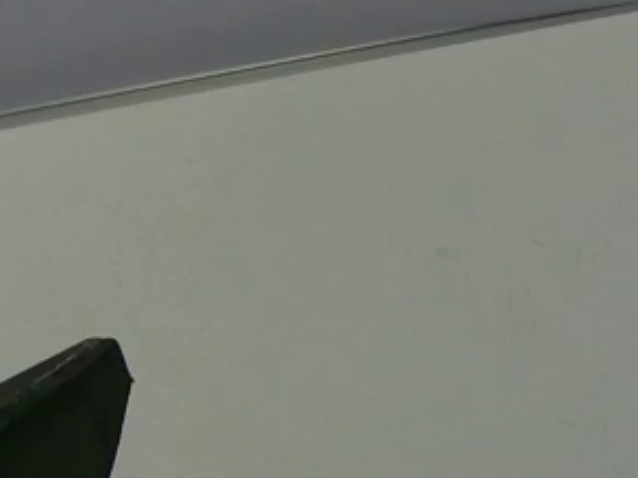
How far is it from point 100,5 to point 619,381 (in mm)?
534

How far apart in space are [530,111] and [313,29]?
22.6 centimetres

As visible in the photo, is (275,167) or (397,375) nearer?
(397,375)

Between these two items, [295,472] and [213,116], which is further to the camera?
[213,116]

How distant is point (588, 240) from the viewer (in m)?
0.571

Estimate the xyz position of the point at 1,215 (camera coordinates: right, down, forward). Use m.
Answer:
(-0.258, -0.019, 0.729)

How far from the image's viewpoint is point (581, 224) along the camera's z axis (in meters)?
0.581

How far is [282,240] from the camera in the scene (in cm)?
63.5

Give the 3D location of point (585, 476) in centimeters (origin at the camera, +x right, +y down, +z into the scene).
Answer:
(14.5, 12.9, 46.4)

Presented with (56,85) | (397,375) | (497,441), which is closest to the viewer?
(497,441)

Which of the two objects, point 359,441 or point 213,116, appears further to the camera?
point 213,116

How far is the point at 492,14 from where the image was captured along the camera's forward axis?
777 millimetres

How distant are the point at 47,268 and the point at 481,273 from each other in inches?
12.91

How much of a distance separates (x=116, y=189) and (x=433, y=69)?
11.00 inches

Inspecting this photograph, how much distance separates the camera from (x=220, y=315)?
596mm

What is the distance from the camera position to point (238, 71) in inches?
31.91

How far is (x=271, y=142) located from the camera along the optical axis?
71.2 centimetres

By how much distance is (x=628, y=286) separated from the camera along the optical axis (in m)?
0.539

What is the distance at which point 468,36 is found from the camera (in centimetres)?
77.0

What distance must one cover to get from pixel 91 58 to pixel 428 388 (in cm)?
47.0

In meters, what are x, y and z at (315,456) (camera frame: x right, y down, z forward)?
(-0.001, 0.126, 0.508)

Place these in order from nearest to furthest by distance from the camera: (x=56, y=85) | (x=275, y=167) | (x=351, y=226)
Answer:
(x=351, y=226), (x=275, y=167), (x=56, y=85)

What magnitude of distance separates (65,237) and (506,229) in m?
0.340
